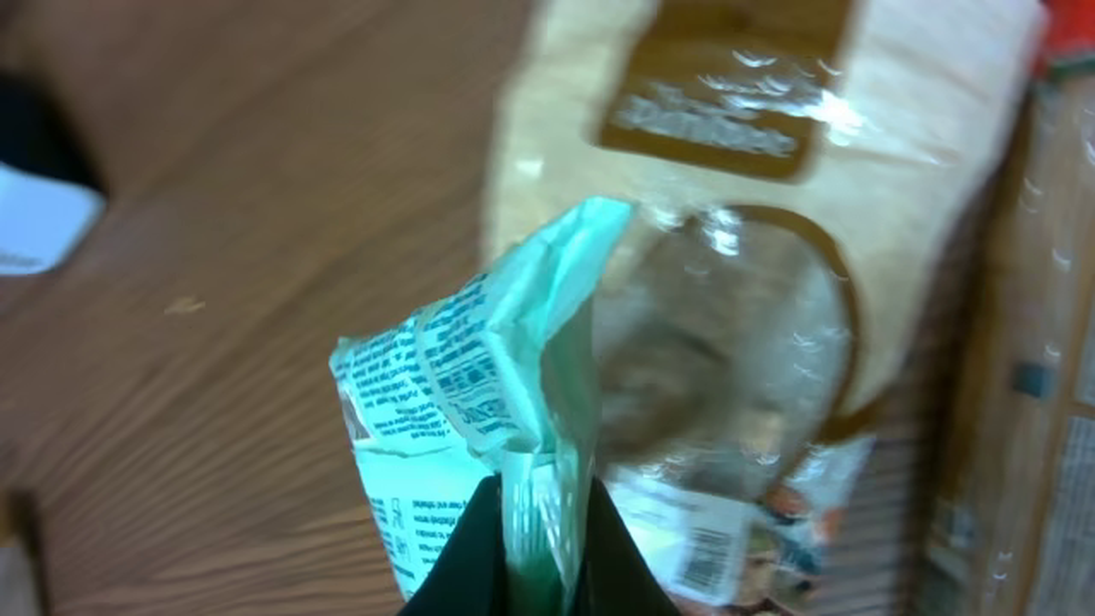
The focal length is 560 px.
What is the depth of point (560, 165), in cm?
19.4
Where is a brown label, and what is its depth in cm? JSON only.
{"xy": [721, 105], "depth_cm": 17.0}
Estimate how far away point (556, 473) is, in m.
0.07
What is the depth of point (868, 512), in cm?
18.8
